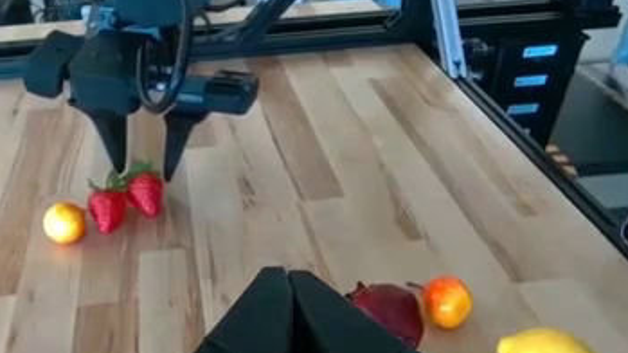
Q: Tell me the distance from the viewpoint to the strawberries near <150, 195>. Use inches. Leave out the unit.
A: 18.3
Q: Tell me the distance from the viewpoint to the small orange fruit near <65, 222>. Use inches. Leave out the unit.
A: 16.9
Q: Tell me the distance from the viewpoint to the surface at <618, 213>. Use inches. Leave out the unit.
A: 19.7
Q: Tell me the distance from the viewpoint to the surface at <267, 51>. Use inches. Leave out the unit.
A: 29.3
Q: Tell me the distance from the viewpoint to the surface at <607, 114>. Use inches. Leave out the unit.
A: 97.7
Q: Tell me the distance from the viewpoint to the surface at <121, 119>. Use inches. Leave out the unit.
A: 18.8
